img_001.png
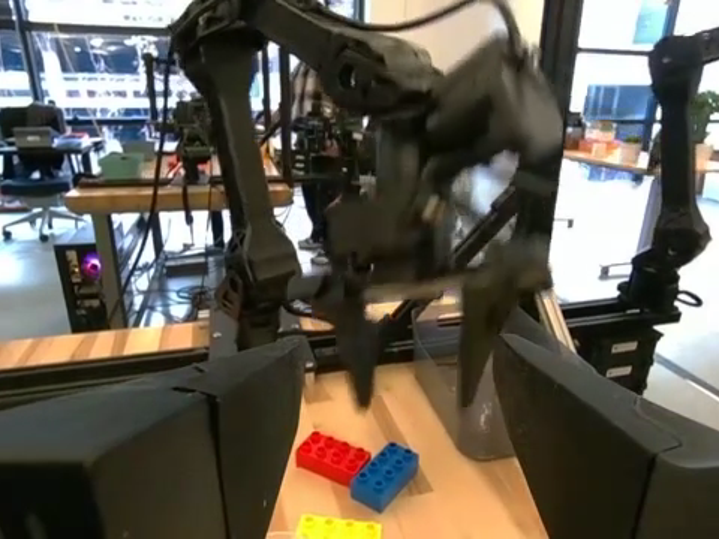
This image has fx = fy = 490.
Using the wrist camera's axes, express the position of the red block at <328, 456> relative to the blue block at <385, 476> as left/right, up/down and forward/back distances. left by 0.051 m, up by 0.007 m and forward by 0.029 m
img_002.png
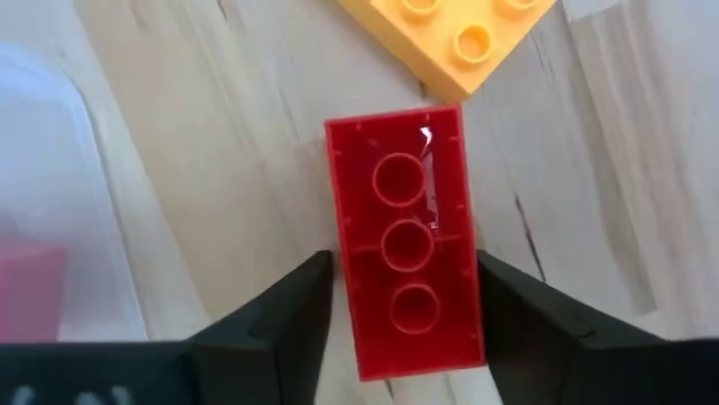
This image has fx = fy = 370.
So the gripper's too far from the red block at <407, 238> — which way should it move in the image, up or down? up
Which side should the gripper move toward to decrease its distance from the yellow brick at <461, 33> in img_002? right
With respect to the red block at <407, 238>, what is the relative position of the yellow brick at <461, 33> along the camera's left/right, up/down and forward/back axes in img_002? right by 0.013 m, up by 0.050 m and back by 0.001 m
